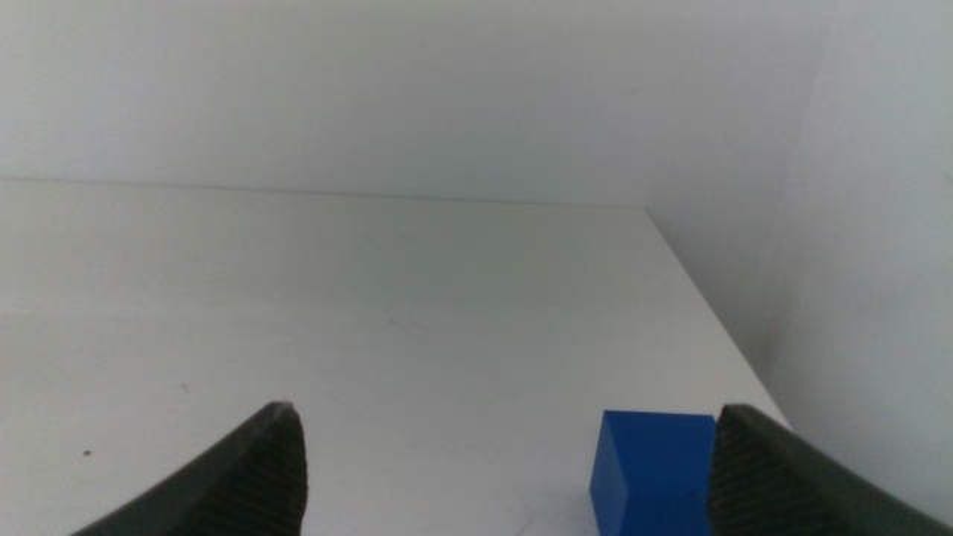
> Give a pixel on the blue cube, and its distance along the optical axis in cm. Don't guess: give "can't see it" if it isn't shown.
(652, 468), 26.9 centimeters
